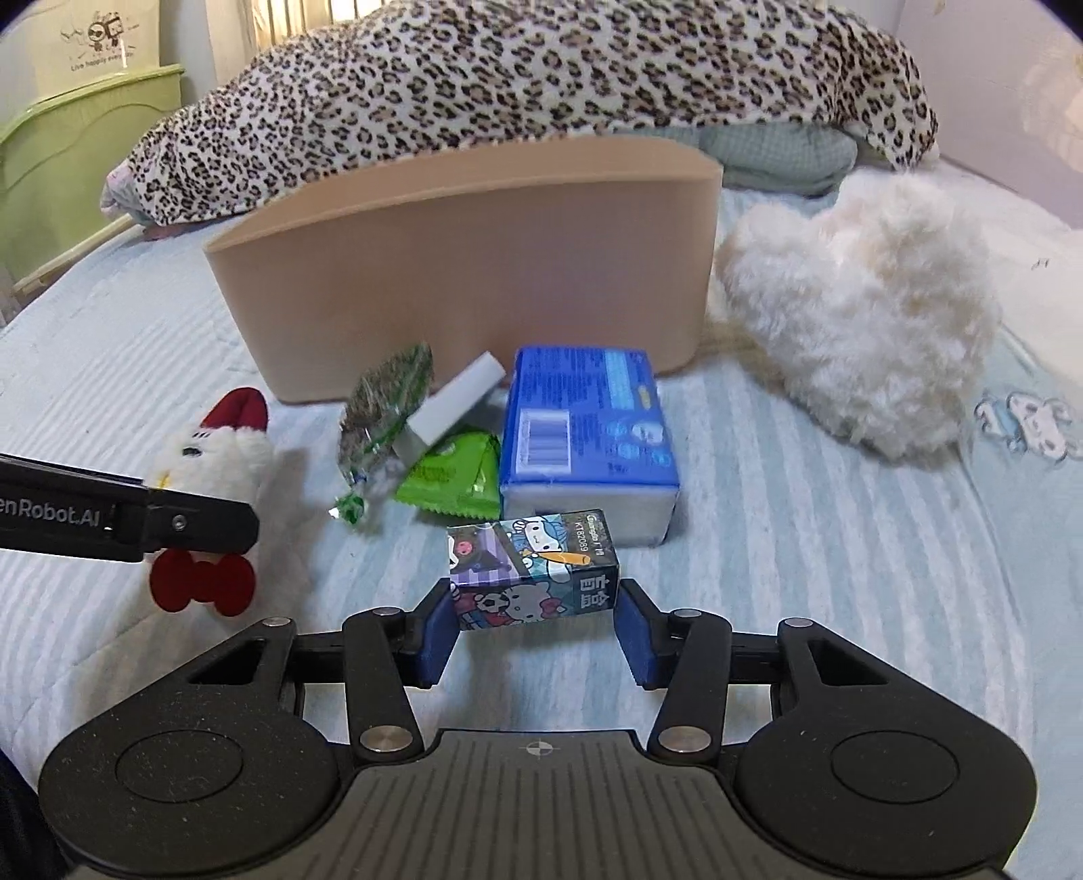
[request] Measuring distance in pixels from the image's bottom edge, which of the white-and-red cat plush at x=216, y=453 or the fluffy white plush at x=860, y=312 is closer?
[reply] The white-and-red cat plush
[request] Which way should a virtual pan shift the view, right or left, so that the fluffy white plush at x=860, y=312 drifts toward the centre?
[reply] Right
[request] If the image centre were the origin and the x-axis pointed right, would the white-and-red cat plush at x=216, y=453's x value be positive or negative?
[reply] Negative
